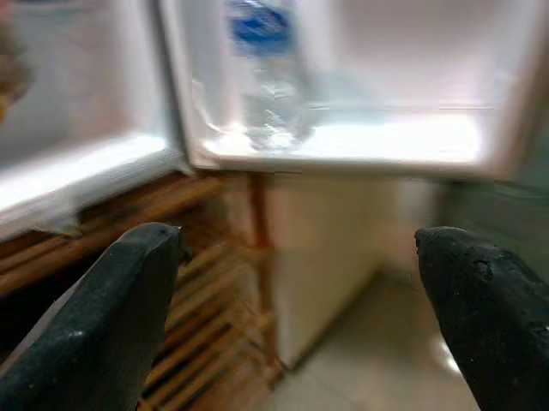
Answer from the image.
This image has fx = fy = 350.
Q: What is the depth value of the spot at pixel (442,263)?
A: The depth is 87 millimeters.
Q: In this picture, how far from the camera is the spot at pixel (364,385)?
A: 858 millimeters, roughly.
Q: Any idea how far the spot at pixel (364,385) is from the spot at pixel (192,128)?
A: Straight line: 776 millimeters.
